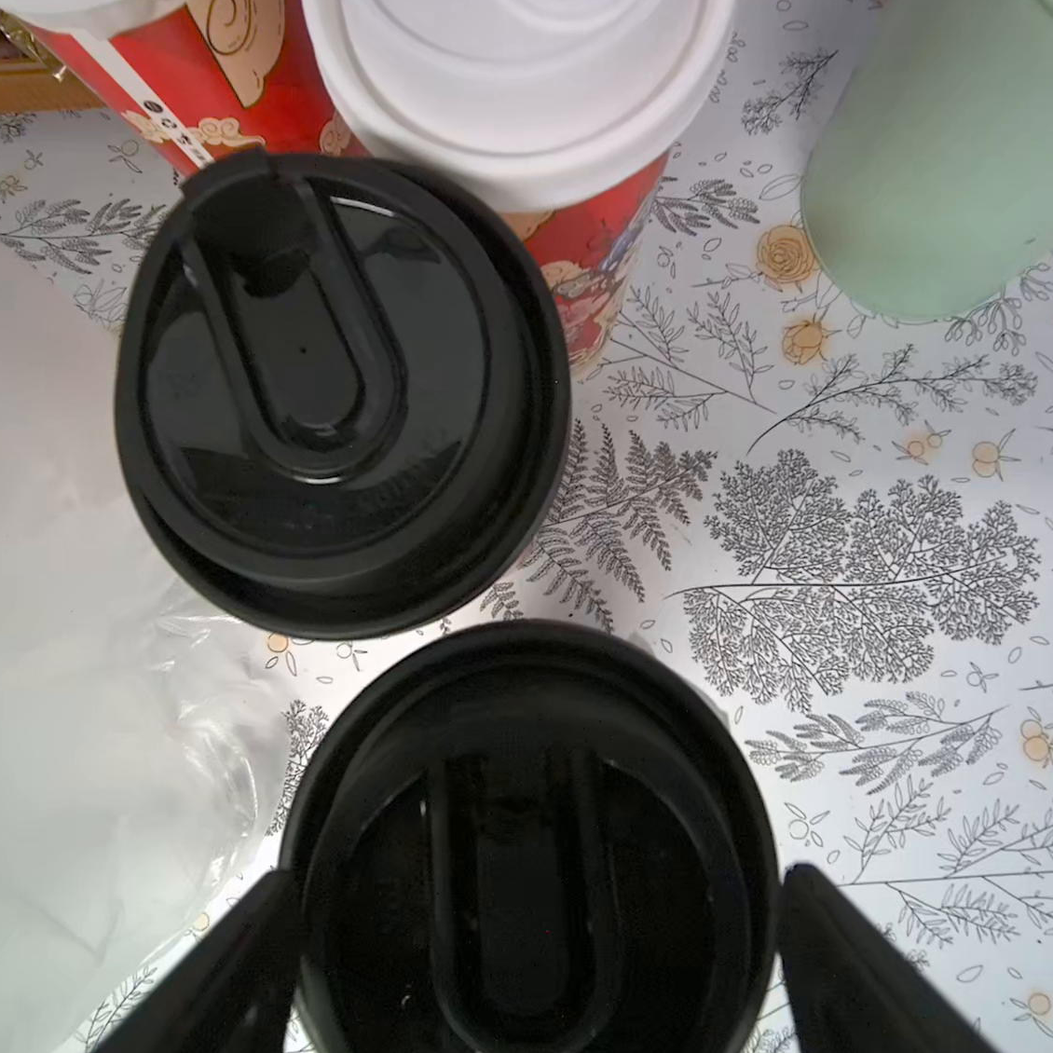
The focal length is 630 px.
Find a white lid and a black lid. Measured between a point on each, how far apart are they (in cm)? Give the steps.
White lid: pixel (533, 88), depth ≈ 11.7 cm
Black lid: pixel (340, 395), depth ≈ 10.7 cm
Gap across the image ≈ 6.5 cm
Depth gap = 11.7 - 10.7 = 1.0 cm
Total distance = sqrt(gap across the image^2 + depth gap^2) = sqrt(6.5^2 + 1.0^2) = 6.6 cm
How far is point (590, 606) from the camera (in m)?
0.284
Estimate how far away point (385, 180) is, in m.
0.110
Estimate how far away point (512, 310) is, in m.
0.115
